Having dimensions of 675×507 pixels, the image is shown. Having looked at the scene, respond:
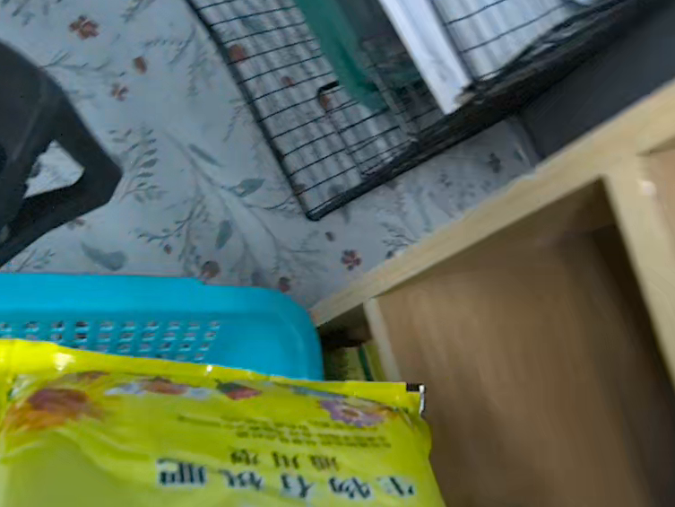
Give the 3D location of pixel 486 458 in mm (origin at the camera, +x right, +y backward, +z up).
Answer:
(74, -281, -94)

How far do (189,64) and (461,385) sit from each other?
0.31 metres

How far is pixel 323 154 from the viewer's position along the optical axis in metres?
0.50

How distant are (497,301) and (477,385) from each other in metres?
0.04

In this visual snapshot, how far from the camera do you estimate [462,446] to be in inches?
10.94

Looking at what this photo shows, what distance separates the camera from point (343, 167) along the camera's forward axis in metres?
0.50

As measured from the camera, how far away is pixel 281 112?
0.49m

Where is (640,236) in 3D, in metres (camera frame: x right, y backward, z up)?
(0.084, -0.156, 0.004)

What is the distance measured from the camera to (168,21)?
47.3 cm

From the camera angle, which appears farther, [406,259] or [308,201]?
[308,201]

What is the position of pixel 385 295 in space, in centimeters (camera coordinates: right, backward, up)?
(2.4, -28.3, -1.9)

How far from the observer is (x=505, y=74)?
33.9 cm

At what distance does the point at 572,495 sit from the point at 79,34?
41.3 centimetres

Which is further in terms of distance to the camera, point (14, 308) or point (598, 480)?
point (598, 480)

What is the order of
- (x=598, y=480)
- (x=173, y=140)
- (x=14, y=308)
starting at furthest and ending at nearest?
(x=173, y=140) > (x=598, y=480) > (x=14, y=308)

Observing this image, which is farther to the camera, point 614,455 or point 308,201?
point 308,201

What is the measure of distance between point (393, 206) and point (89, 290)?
278mm

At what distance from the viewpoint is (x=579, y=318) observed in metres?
0.33

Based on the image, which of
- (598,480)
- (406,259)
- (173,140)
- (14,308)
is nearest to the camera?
(406,259)

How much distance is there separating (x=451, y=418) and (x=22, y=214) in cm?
18.8

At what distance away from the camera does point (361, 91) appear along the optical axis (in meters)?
0.40

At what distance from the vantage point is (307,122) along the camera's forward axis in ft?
1.64

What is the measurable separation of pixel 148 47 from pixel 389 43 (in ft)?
0.57
